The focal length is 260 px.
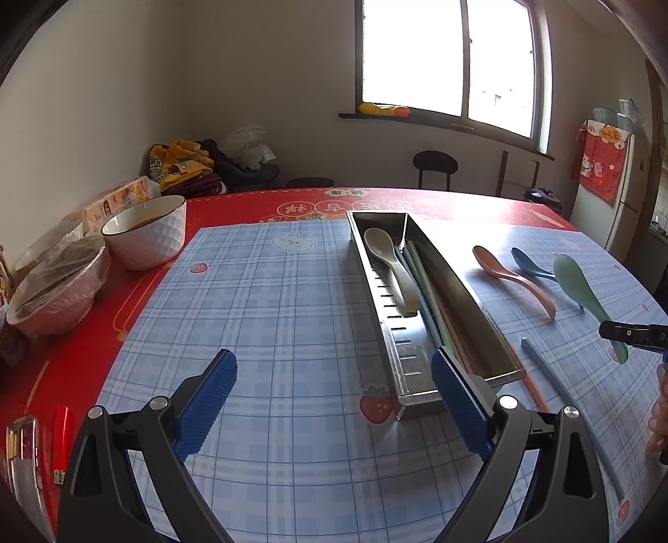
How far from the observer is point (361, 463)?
5.06 inches

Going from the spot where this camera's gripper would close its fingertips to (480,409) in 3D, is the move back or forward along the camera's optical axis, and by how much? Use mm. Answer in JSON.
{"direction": "back", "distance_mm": 66}

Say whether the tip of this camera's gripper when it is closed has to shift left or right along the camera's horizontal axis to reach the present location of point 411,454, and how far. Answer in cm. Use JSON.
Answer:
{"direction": "right", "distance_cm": 5.1}

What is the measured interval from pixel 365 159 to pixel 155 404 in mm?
1336

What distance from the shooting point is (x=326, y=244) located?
1.167 ft

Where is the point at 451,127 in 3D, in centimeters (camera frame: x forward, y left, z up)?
(112.5, -65.3, 82.6)

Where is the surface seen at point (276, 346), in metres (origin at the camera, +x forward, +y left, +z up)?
(0.208, 0.047, -0.058)

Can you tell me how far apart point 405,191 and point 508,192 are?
50.58 inches

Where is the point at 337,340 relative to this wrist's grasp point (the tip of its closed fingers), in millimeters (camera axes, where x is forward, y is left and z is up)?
(85, -5, -18)

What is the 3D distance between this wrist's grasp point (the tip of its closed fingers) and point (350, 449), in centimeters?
7.5

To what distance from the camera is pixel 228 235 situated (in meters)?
0.385

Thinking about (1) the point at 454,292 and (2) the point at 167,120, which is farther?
(2) the point at 167,120

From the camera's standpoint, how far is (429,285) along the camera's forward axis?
26.4 cm

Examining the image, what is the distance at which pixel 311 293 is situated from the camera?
0.876 ft

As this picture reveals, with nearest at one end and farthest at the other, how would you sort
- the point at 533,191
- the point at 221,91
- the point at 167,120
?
the point at 167,120 < the point at 221,91 < the point at 533,191

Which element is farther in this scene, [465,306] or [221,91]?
[221,91]

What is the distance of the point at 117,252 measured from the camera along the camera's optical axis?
0.857 ft

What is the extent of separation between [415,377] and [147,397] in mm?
217

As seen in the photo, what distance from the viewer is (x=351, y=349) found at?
0.681 feet

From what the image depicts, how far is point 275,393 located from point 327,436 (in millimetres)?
50

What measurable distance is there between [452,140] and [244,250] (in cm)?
135.1

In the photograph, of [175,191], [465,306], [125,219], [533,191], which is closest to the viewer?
[465,306]

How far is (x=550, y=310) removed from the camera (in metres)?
0.220

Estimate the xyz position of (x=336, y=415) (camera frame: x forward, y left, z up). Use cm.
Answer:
(15.8, -0.3, -9.3)

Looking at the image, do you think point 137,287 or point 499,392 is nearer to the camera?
point 499,392

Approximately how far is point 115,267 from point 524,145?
210.1 cm

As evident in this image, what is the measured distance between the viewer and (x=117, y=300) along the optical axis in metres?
0.247
